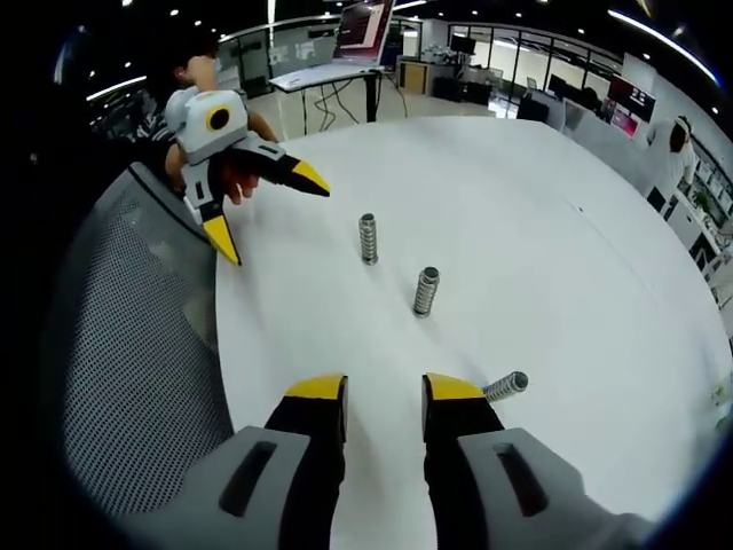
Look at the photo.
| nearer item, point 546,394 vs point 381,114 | point 546,394 |
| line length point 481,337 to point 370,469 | 15 centimetres |
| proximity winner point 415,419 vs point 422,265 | point 415,419 |
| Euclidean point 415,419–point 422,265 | 16 centimetres |
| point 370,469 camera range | 14 centimetres |
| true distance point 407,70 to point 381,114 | 209 centimetres |
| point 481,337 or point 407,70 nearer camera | point 481,337 |
